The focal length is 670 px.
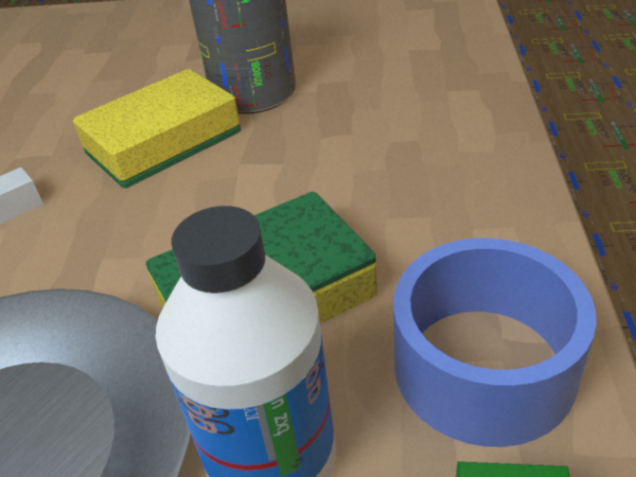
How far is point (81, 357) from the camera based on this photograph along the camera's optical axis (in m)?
0.364

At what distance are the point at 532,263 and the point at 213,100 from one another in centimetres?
28.0

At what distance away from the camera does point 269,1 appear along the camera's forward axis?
1.627ft

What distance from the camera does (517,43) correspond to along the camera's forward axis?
1899mm

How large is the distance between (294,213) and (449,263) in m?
0.101

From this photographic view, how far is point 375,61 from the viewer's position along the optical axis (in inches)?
23.61

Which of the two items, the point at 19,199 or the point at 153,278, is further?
the point at 19,199

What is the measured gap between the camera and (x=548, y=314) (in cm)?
34.1

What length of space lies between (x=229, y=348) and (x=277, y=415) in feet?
0.124

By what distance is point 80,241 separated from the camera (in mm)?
447

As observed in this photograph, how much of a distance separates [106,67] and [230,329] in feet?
1.588

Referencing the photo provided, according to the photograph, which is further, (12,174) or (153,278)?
(12,174)

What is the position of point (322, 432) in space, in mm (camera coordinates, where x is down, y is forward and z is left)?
(81, 279, -2)

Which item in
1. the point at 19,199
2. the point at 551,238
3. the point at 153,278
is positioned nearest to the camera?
the point at 153,278

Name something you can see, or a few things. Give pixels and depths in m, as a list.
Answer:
- bottle [245,353]: 0.229 m

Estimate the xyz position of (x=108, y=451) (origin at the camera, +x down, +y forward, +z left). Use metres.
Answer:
(0.102, 0.322, 0.100)

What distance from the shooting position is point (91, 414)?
0.339m

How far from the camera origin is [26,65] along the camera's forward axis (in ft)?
2.147
